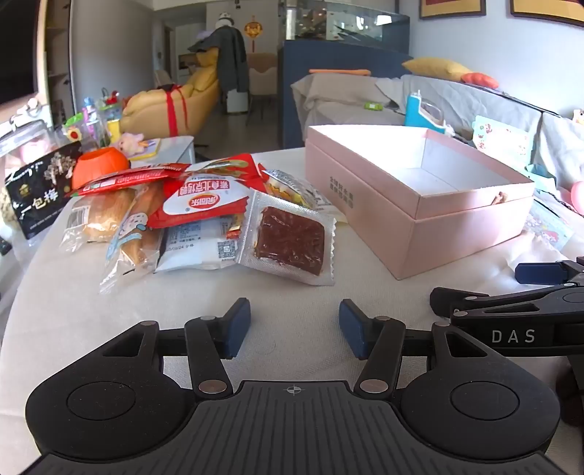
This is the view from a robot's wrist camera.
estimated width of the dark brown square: 4.9 centimeters
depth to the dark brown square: 18.9 centimeters
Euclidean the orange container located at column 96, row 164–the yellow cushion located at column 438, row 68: 161.5 centimeters
